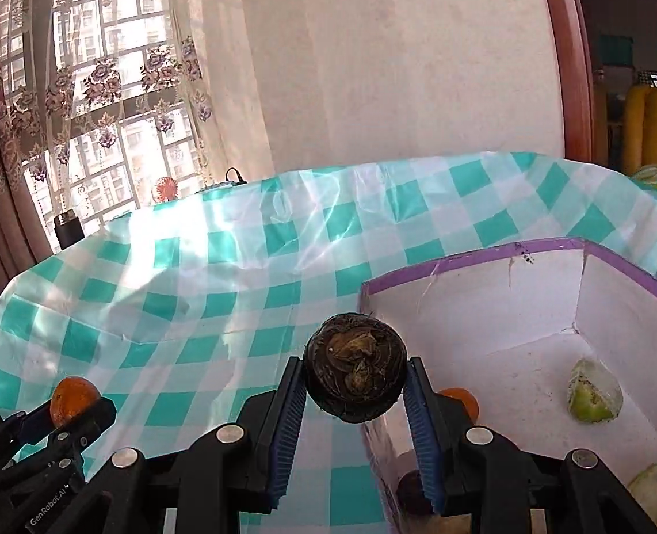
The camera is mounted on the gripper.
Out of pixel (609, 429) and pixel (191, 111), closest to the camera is pixel (609, 429).
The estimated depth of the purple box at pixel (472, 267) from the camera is 12.3 inches.
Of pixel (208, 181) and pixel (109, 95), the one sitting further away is pixel (208, 181).
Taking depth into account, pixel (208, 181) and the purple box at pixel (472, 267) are 53.9 inches apart.
